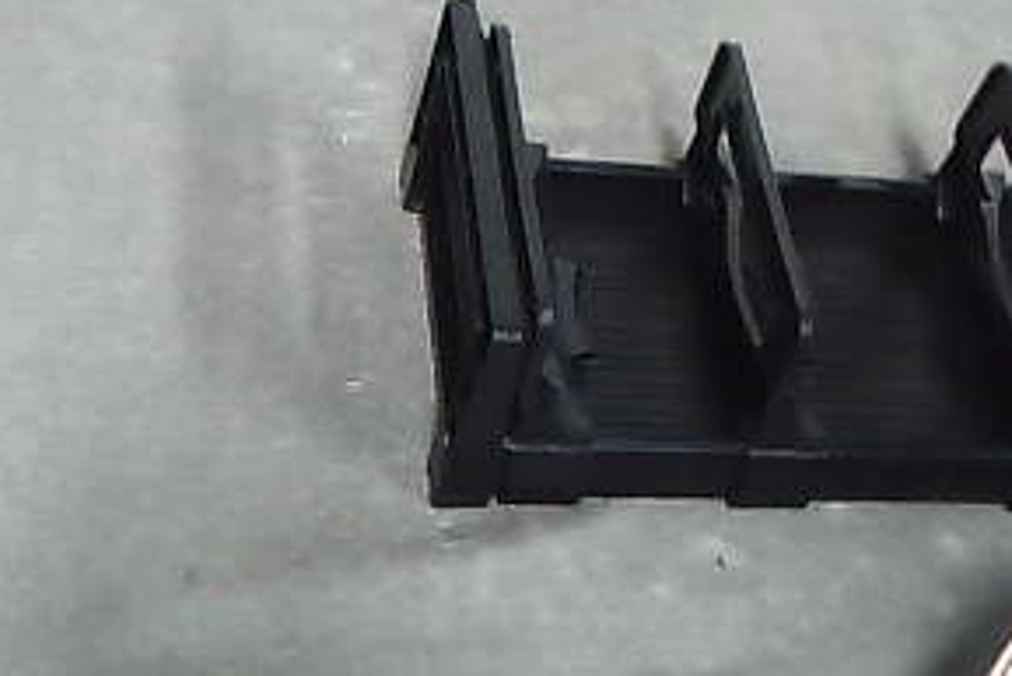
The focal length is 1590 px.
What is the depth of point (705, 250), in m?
0.49
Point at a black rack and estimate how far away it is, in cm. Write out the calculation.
Pixel: (716, 327)
Endpoints: (975, 497), (979, 88)
Apparent span = √((979 - 975)² + (497 - 88)²) = 409 px
Actual span ≈ 12.2 cm
Distance = focal length × actual span / apparent span = 1590 × 12.2 / 409 = 47.4 cm
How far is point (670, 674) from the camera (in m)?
0.42
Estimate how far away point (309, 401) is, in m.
0.45
